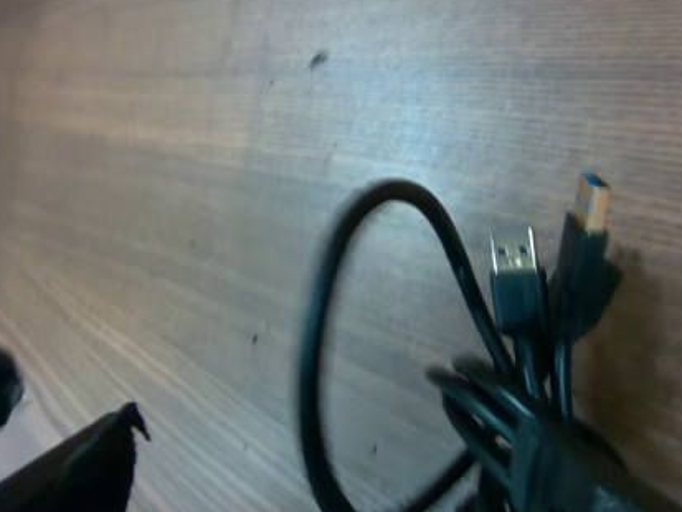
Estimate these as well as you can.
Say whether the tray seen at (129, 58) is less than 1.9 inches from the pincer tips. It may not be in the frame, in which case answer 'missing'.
missing
Give the pixel coordinates of any plugs. It may not be in the frame, in which case answer 'missing'.
(519, 279)
